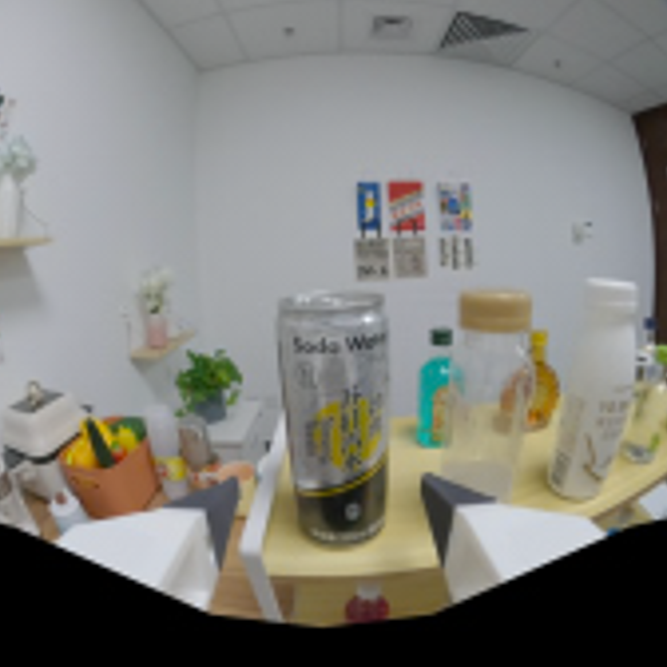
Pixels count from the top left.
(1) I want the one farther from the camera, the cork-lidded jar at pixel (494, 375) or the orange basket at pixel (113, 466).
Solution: the orange basket
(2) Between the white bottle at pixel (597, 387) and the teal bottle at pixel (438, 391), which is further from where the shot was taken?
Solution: the teal bottle
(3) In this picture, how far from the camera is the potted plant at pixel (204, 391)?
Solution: about 1295 millimeters
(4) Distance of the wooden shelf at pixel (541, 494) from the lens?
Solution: about 194 millimeters
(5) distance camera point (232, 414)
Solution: about 1428 millimeters
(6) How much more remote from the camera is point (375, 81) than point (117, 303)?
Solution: about 571 millimeters
